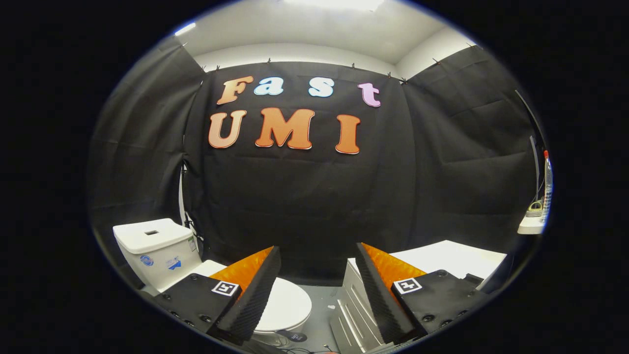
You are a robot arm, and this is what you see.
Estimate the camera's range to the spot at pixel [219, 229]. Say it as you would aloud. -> One hundred sixteen centimetres.
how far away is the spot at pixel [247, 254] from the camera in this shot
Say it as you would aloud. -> One hundred sixteen centimetres.
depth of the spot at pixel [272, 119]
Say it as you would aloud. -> One hundred seven centimetres.
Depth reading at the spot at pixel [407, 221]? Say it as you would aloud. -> One hundred five centimetres.
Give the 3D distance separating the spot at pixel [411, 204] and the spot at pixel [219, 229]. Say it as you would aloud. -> One hundred sixty-three centimetres.
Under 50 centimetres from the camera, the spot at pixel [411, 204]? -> No.
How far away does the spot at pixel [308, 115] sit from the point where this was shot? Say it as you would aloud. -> One hundred seven centimetres.
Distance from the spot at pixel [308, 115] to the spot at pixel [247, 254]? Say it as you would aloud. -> One hundred forty-two centimetres.
